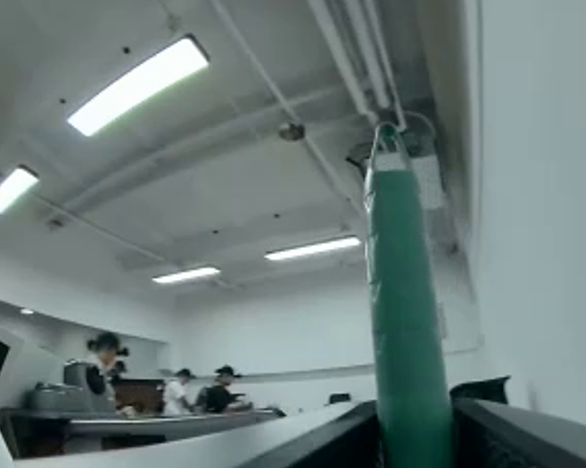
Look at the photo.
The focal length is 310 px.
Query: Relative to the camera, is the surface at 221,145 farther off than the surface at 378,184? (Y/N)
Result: Y
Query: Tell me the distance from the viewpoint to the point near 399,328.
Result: About 3.6 inches
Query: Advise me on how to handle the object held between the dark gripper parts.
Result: Keep a steady, gentle grip on it and move slowly so that its long upper end doesn't swing into anything.
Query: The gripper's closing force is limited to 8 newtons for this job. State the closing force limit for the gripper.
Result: The closing force limit is 8 newtons.
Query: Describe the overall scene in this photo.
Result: The photo looks up into a white room with pipes and bright rectangular lights on the ceiling. A long green object stands upright in front of the camera between dark gripper parts. People wearing dark headwear are at a counter in the background on the left.
